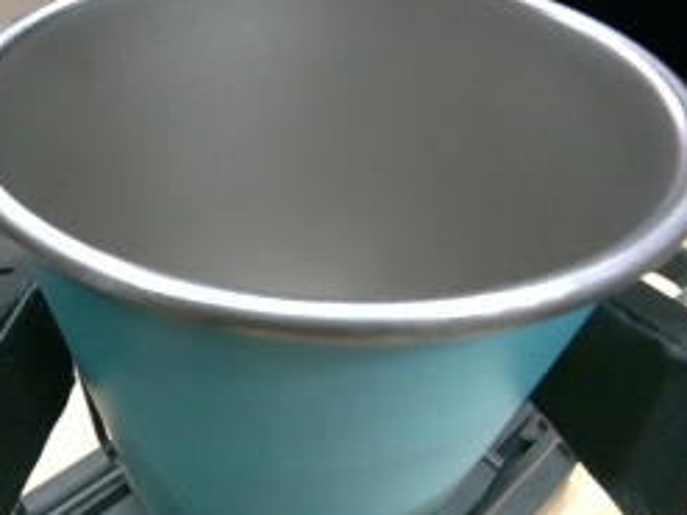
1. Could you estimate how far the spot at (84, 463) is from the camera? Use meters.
Measured from the camera, the spot at (84, 463) is 0.166 m away.
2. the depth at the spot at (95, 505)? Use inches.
The camera is separated from the spot at (95, 505) by 6.3 in.
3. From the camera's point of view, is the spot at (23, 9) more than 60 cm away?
Yes
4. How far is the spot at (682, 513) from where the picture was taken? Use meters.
The spot at (682, 513) has a depth from the camera of 0.070 m.
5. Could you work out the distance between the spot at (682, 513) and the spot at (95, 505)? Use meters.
As the crow flies, the spot at (682, 513) to the spot at (95, 505) is 0.144 m.
